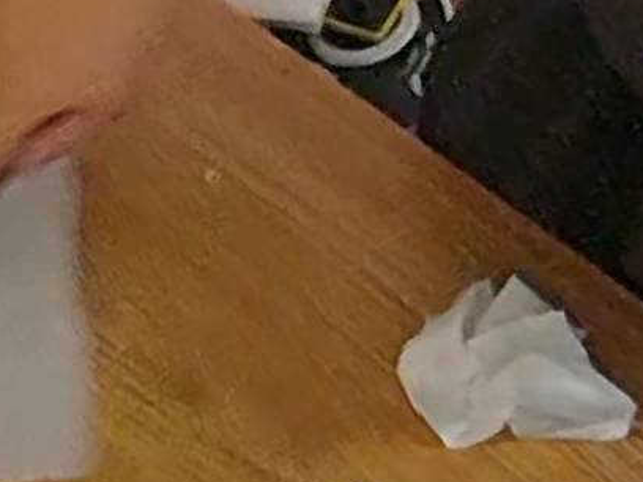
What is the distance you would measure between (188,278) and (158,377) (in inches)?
2.32

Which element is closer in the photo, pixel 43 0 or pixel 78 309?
pixel 78 309

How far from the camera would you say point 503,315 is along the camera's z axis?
55.6 cm

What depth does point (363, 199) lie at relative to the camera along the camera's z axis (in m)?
0.606

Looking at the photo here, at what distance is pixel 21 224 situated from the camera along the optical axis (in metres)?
0.544

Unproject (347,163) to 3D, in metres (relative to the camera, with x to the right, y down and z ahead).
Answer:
(0.014, -0.044, 0.615)

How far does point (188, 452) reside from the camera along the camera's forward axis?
0.507m

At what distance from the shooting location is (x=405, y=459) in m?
0.529

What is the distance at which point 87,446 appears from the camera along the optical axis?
0.502m

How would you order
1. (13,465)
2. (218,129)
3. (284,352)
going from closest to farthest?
(13,465) → (284,352) → (218,129)

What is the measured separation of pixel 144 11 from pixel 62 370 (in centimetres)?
22.8

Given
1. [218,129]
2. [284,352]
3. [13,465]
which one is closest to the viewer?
[13,465]

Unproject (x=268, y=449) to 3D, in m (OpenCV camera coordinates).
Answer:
(-0.025, 0.098, 0.513)

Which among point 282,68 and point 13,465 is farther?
point 282,68

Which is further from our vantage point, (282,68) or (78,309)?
(282,68)

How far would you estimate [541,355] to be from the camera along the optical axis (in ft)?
1.797

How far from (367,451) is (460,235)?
0.139 m

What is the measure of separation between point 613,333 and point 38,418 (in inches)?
11.81

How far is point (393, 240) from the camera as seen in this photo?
0.595 m

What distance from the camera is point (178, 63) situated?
61.4 cm

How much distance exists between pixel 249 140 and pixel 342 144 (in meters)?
0.054

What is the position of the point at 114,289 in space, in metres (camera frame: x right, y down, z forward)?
(-0.105, 0.024, 0.540)

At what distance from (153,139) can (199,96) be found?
1.55 inches
